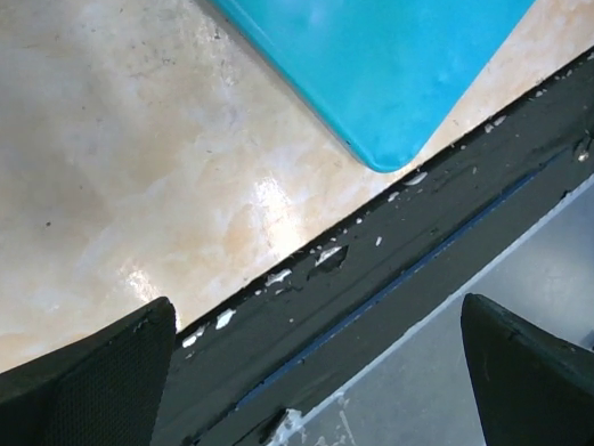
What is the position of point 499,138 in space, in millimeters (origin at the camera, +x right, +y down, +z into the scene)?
(123, -51, 294)

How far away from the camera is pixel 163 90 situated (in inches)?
6.52

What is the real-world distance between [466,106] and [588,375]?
20.6 cm

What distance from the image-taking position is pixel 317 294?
263 mm

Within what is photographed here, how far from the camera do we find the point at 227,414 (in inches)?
10.26

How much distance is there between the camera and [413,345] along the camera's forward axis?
1.142 ft

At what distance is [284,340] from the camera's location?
263 mm

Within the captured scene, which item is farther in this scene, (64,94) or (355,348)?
(355,348)

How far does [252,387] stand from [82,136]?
163 millimetres

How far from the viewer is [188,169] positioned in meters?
0.18

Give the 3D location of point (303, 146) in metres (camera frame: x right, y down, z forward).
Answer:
(0.003, -0.032, 0.211)

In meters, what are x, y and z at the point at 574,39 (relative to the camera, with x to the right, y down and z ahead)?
(0.169, -0.112, 0.295)

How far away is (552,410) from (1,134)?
155mm

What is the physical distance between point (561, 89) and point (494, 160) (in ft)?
0.22

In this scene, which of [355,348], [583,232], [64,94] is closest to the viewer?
[64,94]

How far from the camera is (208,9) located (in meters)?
0.16

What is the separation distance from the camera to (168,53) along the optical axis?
0.527ft

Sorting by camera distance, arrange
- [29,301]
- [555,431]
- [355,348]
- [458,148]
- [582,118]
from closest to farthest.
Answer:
[555,431], [29,301], [458,148], [355,348], [582,118]

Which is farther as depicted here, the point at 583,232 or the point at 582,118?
the point at 583,232

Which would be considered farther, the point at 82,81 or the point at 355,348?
the point at 355,348

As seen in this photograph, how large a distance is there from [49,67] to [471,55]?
6.96 inches

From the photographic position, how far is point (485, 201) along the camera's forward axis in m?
0.32

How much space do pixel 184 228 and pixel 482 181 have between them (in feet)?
0.65
